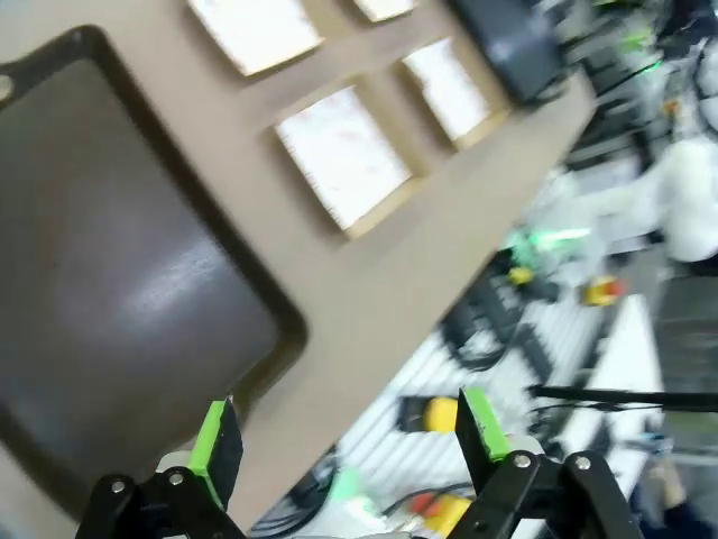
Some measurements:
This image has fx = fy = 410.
### Which of these is closer to the viewer: the spot at pixel (384, 224) or the spot at pixel (37, 99)?
the spot at pixel (37, 99)

### Am I right that the spot at pixel (661, 307) is closer to the camera than the spot at pixel (706, 338), or not?
no

### the spot at pixel (204, 480) vs the spot at pixel (145, 67), which is further away
the spot at pixel (145, 67)

### Depth to the spot at pixel (154, 270), please.
324 mm

